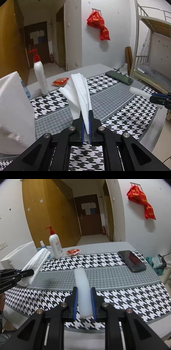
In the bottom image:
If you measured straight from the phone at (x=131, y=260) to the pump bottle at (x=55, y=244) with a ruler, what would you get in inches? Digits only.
16
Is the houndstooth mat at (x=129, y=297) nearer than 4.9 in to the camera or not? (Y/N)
N.
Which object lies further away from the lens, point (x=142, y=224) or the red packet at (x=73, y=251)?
point (x=142, y=224)
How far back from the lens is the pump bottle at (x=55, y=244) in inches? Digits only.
17
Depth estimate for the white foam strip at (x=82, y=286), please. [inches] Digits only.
5
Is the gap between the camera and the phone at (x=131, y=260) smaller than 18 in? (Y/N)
Y.
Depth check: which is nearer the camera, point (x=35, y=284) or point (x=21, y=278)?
point (x=21, y=278)
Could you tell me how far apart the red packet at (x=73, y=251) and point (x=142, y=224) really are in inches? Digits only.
52
